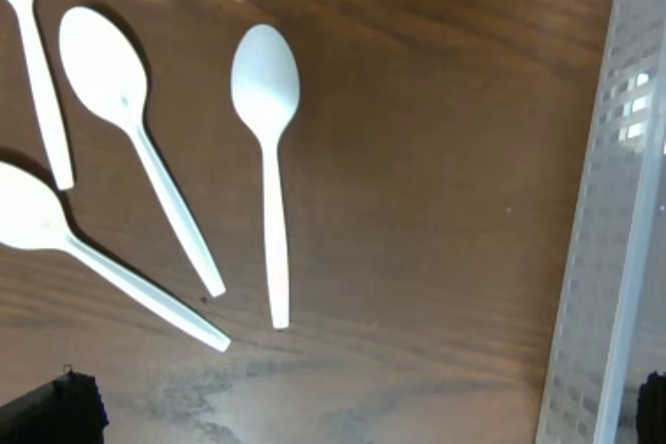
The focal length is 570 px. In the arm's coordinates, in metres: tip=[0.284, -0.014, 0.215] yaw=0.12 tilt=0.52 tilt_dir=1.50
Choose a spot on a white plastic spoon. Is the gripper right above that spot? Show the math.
White plastic spoon: pixel (103, 64)
Where the gripper would land: (317, 286)
Error right in the image ≈ -0.118 m
Error up in the image ≈ 0.119 m
Image right, in the arm's axes = (cos(yaw), sin(yaw)) = (cos(0.12), sin(0.12)) = (0.993, 0.120)
Image up, in the arm's axes = (-sin(yaw), cos(yaw)) = (-0.120, 0.993)
Move = error right · image right + error up · image up = -0.118 · (0.993, 0.120) + 0.119 · (-0.120, 0.993) = (-0.131, 0.104) m
New position = tip + move = (0.284, -0.014) + (-0.131, 0.104) = (0.153, 0.090) m
Distance to move = √((-0.131)² + 0.104²) = 0.167 m
Lined up (within 0.02 m)? 0.167 ≥ 0.02, so no
